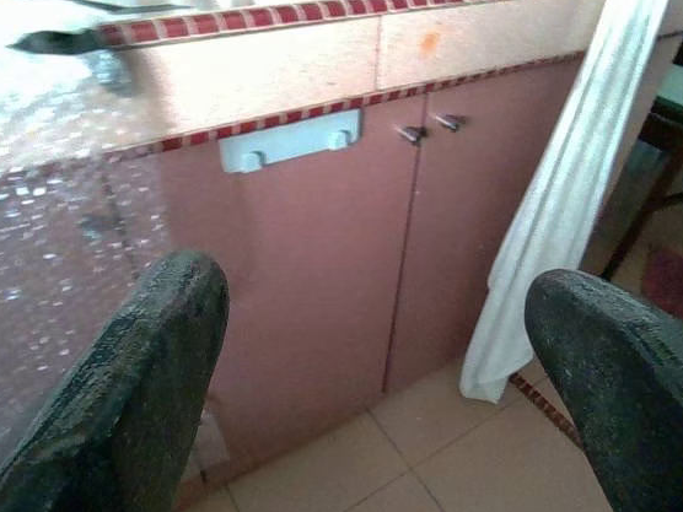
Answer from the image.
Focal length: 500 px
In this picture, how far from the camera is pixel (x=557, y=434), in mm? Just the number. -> 928
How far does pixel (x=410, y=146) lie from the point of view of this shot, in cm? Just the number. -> 59.2
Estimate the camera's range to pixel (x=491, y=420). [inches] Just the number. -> 37.3
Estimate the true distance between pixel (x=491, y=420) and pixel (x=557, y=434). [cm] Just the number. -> 12.3
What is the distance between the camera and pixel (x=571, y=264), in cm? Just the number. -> 76.4
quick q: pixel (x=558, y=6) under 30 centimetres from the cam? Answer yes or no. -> No.
